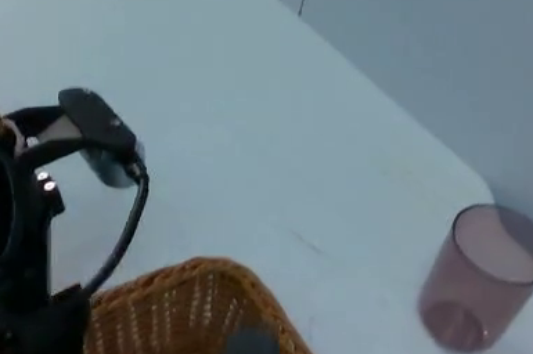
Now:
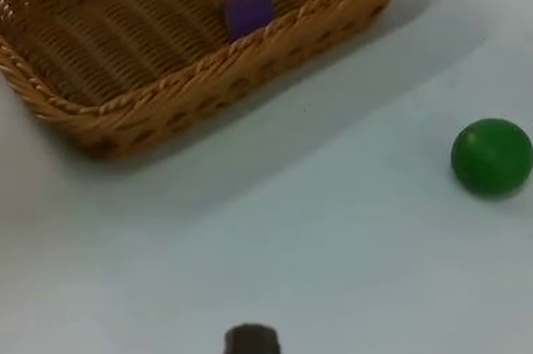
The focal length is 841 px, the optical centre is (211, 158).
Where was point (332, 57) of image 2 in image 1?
out of view
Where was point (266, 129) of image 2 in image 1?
out of view
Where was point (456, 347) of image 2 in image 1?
out of view
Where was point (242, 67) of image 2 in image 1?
out of view
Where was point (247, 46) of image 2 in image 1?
out of view
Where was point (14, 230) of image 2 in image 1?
out of view
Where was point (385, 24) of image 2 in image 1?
out of view
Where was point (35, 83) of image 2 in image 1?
out of view
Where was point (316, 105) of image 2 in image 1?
out of view
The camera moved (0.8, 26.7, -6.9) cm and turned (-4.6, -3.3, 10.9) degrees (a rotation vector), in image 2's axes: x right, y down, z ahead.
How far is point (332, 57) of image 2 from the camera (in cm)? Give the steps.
In image 1: out of view, so can't triangulate
Depth ≈ 57.4 cm
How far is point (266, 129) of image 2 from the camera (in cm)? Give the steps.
In image 1: out of view, so can't triangulate
Depth ≈ 53.2 cm
